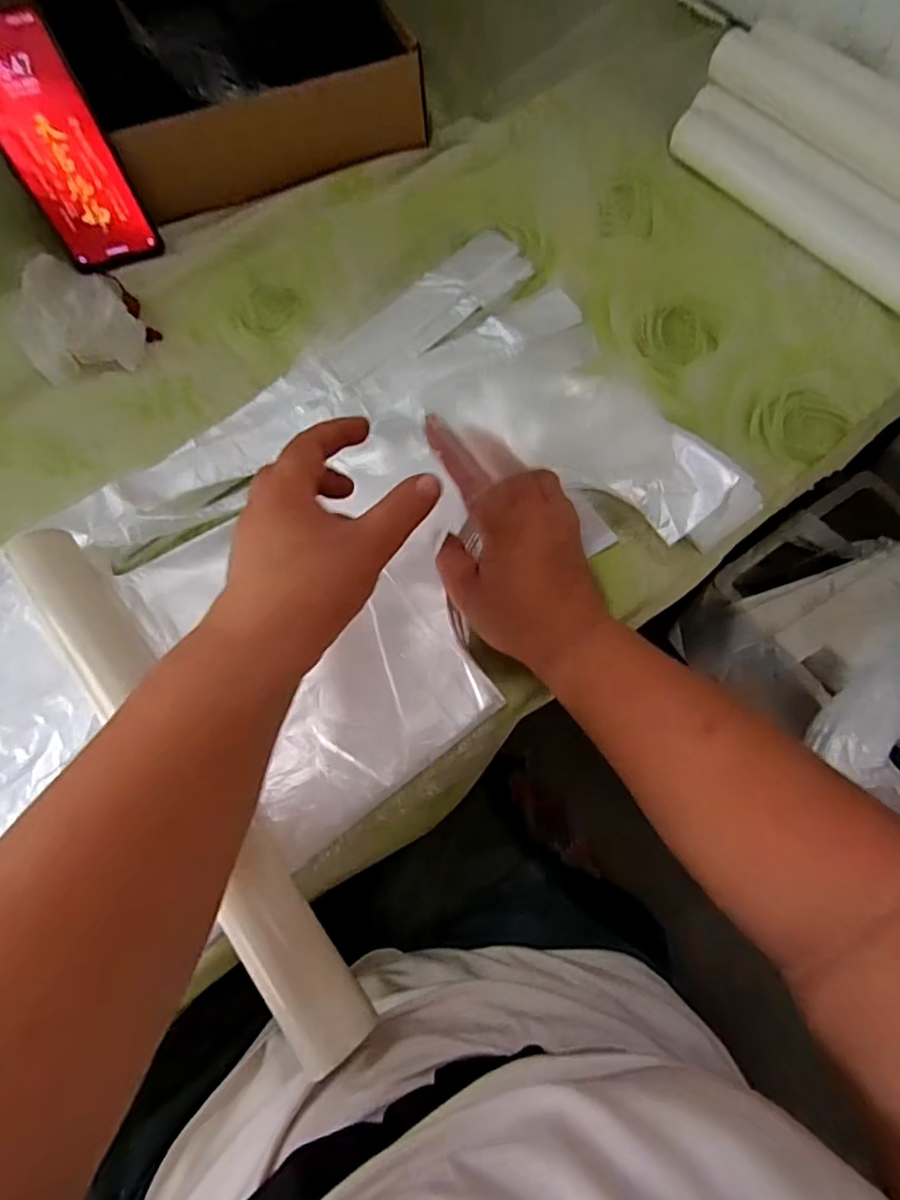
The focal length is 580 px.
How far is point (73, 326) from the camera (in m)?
0.48
